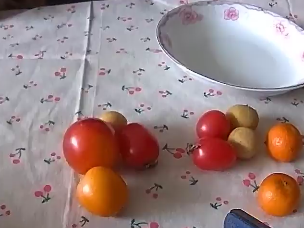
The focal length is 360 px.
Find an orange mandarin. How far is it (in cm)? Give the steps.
Position in the image: (102, 192)
Opposite edges: (80, 179), (125, 205)
Size in pixels = sqrt((125 - 80)^2 + (205 - 179)^2) = 52 px
Actual size ≈ 3.5 cm
Distance = focal length * actual size / size in pixels = 360 * 3.5 / 52 = 24.2 cm
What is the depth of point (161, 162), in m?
0.282
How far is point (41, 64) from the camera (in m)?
0.385
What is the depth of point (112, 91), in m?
0.348
